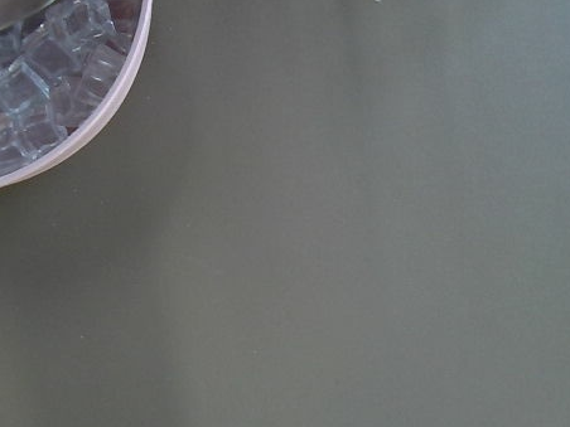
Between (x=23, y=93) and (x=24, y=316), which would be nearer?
(x=23, y=93)

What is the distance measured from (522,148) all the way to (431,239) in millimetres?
78

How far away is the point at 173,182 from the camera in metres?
0.351

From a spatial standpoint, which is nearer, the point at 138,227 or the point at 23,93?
the point at 23,93

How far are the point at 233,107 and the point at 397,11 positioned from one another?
4.52 inches

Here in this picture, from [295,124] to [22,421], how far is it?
24.6cm

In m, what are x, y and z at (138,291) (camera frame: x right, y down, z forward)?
(-0.089, 0.047, 0.348)

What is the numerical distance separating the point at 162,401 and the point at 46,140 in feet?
0.549

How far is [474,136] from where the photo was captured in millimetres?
362

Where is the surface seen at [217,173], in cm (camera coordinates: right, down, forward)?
(-4.1, -2.5, 35.3)

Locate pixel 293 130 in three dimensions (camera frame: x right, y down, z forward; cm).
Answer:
(0.5, -5.0, 35.7)

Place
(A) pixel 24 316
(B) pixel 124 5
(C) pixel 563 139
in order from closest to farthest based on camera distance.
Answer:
(B) pixel 124 5, (A) pixel 24 316, (C) pixel 563 139

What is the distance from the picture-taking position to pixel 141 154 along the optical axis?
35.1cm

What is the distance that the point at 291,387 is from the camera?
350 mm

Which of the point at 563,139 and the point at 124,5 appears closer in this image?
the point at 124,5

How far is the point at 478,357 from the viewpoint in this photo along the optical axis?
357 millimetres

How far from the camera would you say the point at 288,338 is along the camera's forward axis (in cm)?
35.1

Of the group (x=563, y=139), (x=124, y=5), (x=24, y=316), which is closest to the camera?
(x=124, y=5)

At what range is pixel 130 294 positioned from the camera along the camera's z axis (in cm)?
34.7

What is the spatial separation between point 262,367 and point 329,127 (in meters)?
0.151

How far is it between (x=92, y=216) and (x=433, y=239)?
0.678 ft

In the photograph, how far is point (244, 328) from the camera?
1.149 ft

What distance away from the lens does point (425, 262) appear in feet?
1.173
